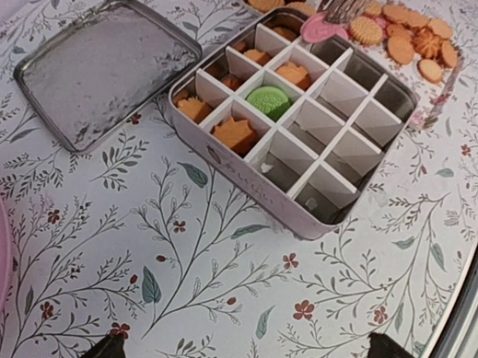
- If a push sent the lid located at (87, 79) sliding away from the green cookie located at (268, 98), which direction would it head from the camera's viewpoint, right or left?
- Left.
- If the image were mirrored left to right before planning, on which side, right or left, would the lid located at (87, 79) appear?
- Right.
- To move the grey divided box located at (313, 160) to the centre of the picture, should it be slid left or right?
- Left.
